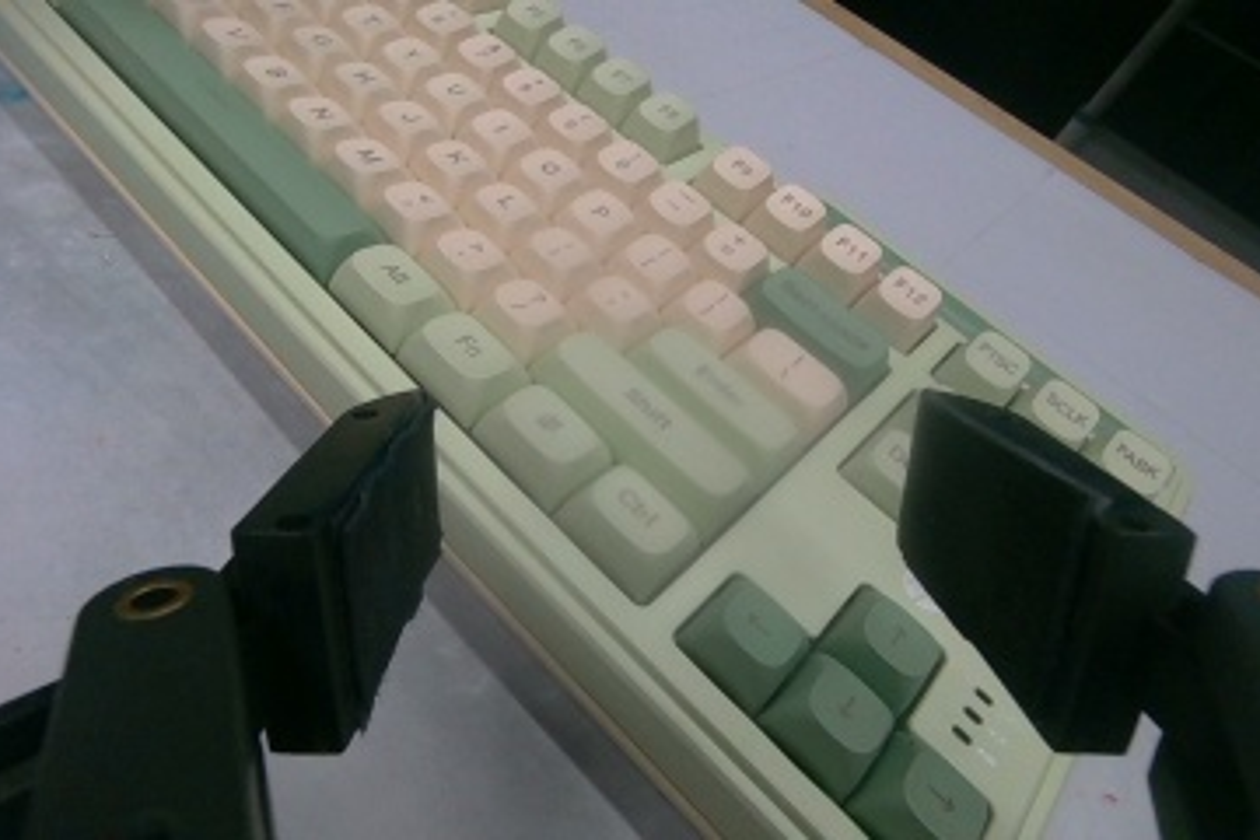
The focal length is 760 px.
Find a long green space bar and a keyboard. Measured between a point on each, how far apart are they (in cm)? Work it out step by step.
Long green space bar: at (316, 218), depth ≈ 16.2 cm
Keyboard: at (460, 211), depth ≈ 18.2 cm
Difference in the image plane ≈ 2.8 cm
Depth difference = 18.2 − 16.2 = 2.0 cm
Total distance = √(difference in the image plane² + depth difference²) = √(2.8² + 2.0²) = 3.4 cm
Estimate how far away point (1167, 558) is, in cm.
6.8
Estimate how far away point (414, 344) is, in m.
0.15
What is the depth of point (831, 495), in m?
0.16
